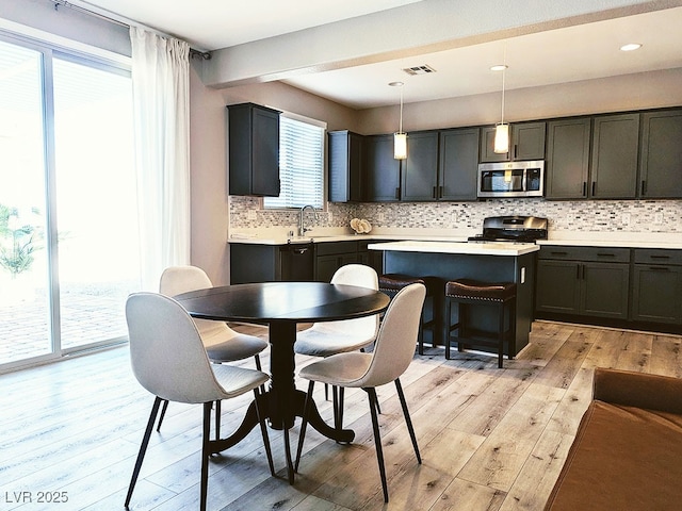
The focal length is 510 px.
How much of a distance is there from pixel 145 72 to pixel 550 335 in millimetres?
4376

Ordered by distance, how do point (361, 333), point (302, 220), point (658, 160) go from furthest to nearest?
point (302, 220) > point (658, 160) > point (361, 333)

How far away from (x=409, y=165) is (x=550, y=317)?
2576mm

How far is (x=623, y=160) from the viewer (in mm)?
5320

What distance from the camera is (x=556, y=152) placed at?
18.6ft

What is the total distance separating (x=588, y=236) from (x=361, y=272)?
388 cm

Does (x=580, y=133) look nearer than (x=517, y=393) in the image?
No

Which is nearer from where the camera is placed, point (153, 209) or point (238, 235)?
point (153, 209)

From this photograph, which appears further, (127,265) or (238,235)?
(238,235)

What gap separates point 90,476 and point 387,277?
2816mm

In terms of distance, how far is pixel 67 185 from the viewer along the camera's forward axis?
3.95 m

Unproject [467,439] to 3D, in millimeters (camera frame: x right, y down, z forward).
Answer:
(644, 937, 2592)

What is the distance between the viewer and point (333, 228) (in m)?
6.96

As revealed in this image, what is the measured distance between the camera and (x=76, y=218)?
401cm

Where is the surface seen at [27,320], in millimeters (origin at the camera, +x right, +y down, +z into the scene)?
(-2296, 480, 3721)

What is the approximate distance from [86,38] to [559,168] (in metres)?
4.78

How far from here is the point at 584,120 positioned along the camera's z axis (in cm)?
549

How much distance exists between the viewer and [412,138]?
662 centimetres

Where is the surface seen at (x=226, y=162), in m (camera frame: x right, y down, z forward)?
(-1.18, -0.96, 5.23)

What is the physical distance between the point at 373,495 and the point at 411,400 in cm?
113

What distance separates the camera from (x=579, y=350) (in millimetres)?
4363

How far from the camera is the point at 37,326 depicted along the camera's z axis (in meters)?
3.79

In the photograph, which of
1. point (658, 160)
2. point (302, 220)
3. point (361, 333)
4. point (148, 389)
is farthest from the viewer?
point (302, 220)
